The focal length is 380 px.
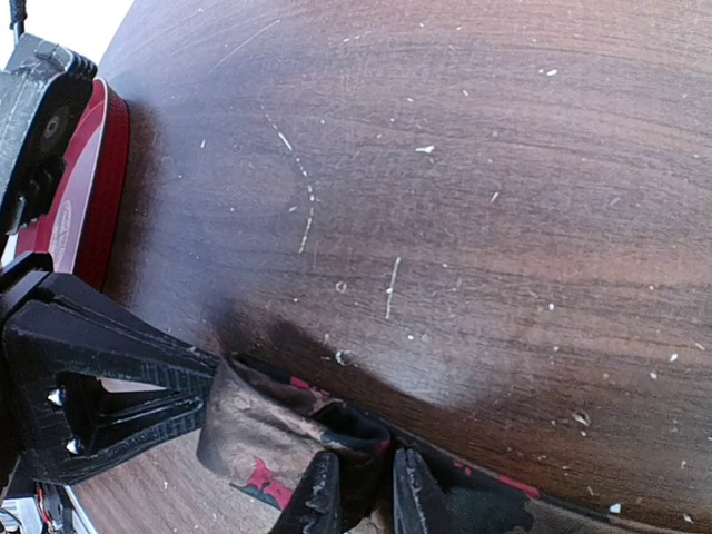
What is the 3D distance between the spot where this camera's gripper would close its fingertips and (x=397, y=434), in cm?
1.3

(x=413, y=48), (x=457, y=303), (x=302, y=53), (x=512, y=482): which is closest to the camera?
(x=512, y=482)

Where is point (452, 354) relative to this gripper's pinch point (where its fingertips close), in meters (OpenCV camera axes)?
(0.023, -0.031, 0.006)

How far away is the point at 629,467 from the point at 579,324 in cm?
4.1

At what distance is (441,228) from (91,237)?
0.686 ft

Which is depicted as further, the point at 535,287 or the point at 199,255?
the point at 199,255

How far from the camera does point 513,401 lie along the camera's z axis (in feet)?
0.287

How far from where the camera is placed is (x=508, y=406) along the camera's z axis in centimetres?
8.8

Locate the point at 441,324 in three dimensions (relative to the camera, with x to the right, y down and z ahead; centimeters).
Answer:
(2.2, 1.6, 10.1)

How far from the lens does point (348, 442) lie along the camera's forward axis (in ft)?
0.289

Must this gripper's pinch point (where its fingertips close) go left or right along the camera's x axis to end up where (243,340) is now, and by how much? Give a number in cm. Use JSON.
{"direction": "left", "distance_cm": 4.6}

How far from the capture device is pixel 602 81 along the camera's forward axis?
8.8 cm

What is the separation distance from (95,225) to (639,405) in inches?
10.68

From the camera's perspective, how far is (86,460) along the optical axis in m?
0.093

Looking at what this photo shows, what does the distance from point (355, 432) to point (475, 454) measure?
3.3cm

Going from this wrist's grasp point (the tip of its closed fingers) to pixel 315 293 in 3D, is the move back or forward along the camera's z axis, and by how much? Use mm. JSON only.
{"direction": "forward", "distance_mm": 32}

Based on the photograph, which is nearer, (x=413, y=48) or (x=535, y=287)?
(x=535, y=287)

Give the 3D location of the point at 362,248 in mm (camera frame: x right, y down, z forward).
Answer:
(0, -5, 118)

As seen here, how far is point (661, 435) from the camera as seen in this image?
66mm

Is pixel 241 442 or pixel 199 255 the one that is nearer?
pixel 241 442

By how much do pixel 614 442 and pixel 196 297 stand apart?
6.35 inches

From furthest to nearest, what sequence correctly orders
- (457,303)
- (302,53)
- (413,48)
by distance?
(302,53) > (413,48) > (457,303)

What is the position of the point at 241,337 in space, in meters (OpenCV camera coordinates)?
(-0.045, 0.028, 0.137)

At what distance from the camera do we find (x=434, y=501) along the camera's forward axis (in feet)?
0.217

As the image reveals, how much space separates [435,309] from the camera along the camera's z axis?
0.103 m

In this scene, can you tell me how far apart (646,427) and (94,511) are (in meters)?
0.331

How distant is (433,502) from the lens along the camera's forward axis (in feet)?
0.216
